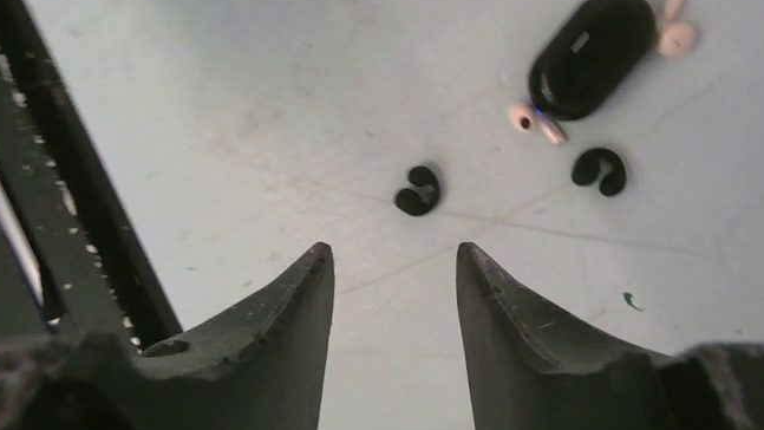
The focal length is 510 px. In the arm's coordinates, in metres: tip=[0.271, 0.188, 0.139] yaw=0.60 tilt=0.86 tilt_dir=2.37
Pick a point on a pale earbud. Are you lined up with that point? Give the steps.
Pale earbud: pixel (677, 33)
Spot straight below the gripper: (450, 212)
Gap right in the picture ≈ 0.108 m
Gap up in the picture ≈ 0.085 m
Picture right, in the arm's axes = (cos(yaw), sin(yaw)) = (cos(0.60), sin(0.60)) = (0.825, 0.565)
Picture up, in the arm's axes = (-sin(yaw), cos(yaw)) = (-0.565, 0.825)
Move = gap right · picture right + gap up · picture up = 0.108 · (0.825, 0.565) + 0.085 · (-0.565, 0.825) = (0.041, 0.131) m
Goal = tip + move = (0.271, 0.188) + (0.041, 0.131) = (0.312, 0.319) m
Length of the move = √(0.041² + 0.131²) = 0.137 m
Lined up (within 0.02 m)? 0.137 ≥ 0.02, so no
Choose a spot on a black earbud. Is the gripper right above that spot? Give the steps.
Black earbud: pixel (587, 169)
Spot straight below the gripper: (450, 212)
Gap right in the picture ≈ 0.068 m
Gap up in the picture ≈ 0.022 m
Picture right, in the arm's axes = (cos(yaw), sin(yaw)) = (cos(0.60), sin(0.60)) = (0.825, 0.565)
Picture up, in the arm's axes = (-sin(yaw), cos(yaw)) = (-0.565, 0.825)
Move = gap right · picture right + gap up · picture up = 0.068 · (0.825, 0.565) + 0.022 · (-0.565, 0.825) = (0.044, 0.057) m
Goal = tip + move = (0.271, 0.188) + (0.044, 0.057) = (0.315, 0.245) m
Length of the move = √(0.044² + 0.057²) = 0.072 m
Lined up (within 0.02 m)? 0.072 ≥ 0.02, so no
